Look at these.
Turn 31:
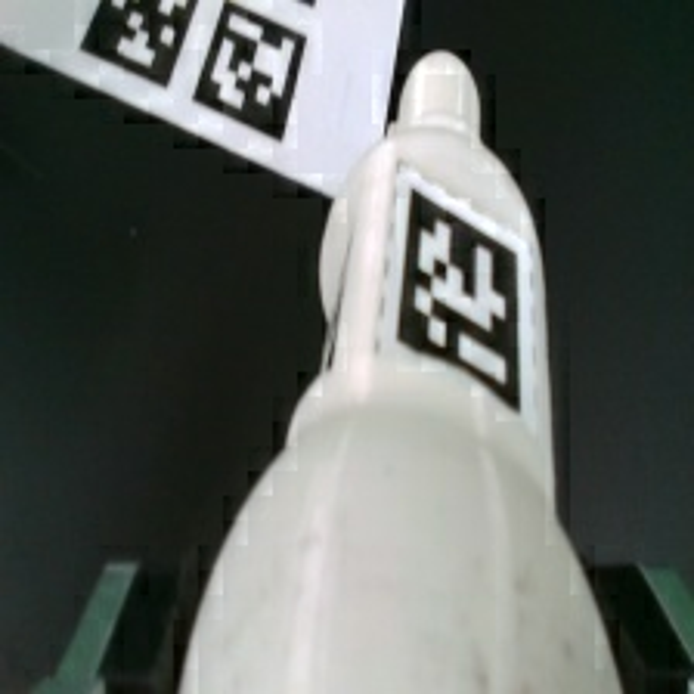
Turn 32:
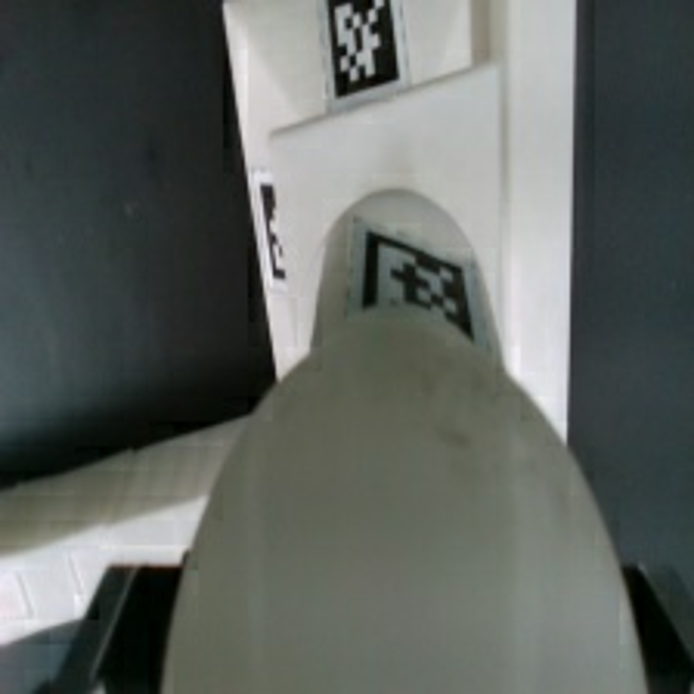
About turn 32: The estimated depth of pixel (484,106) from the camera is 11.6 centimeters.
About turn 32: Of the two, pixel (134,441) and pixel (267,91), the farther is pixel (134,441).
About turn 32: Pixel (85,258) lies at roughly 18.5 centimeters from the camera.
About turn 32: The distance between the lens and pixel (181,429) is 20.4 centimeters.
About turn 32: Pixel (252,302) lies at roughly 19.3 centimeters from the camera.
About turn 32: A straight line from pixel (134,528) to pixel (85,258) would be 6.0 centimeters long.
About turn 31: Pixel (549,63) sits 29.3 centimeters from the camera.
